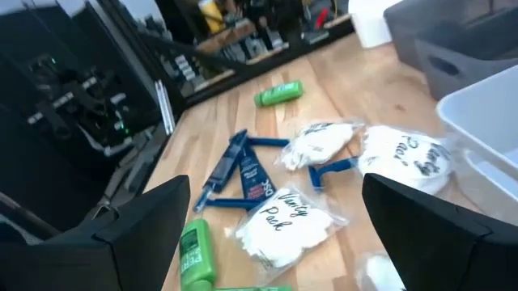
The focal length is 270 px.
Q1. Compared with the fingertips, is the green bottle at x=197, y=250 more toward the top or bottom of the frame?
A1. bottom

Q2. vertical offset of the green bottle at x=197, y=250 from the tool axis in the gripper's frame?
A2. 14.6 centimetres down

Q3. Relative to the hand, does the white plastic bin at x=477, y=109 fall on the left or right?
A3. right

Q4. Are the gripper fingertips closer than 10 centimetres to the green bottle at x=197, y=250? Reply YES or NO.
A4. NO

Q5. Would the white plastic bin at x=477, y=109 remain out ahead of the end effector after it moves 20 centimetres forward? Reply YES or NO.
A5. NO

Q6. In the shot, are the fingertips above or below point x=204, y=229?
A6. above

